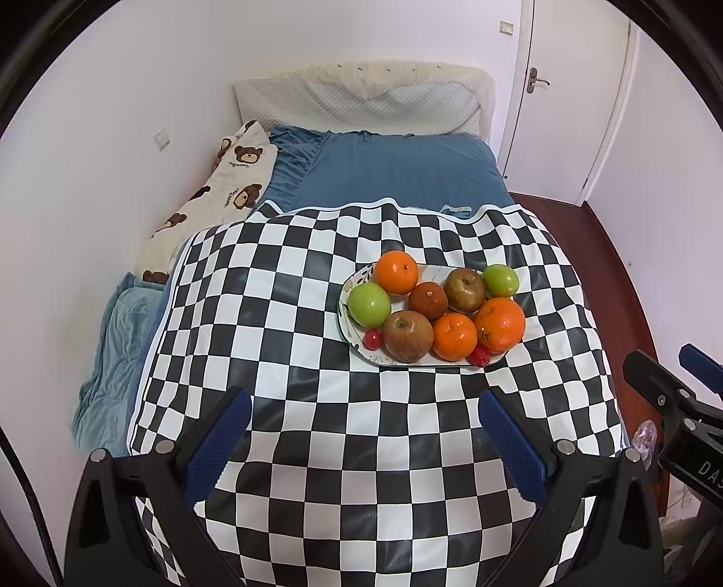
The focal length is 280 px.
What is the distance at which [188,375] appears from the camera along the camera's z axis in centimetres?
33.3

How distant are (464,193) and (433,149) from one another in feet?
1.368

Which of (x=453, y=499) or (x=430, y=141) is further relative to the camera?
(x=430, y=141)

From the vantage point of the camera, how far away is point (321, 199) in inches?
42.78

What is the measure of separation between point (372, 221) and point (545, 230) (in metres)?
0.353

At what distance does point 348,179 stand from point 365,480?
1.175m

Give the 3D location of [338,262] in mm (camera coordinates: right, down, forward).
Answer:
(-40, -65, 406)

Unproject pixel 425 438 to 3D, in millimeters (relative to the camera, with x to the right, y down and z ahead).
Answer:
(72, 159, 302)

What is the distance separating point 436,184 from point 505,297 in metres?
0.905

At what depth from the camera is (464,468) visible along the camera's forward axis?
271 millimetres

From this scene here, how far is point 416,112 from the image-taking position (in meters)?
1.319

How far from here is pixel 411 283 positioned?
37.1 cm

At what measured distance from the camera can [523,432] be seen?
0.073 m

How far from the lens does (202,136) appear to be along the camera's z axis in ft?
3.586

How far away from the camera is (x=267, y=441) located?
28.2 centimetres

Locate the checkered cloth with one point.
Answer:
[316,452]

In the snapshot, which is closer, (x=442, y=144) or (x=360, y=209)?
(x=360, y=209)

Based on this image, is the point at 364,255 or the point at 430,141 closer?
the point at 364,255
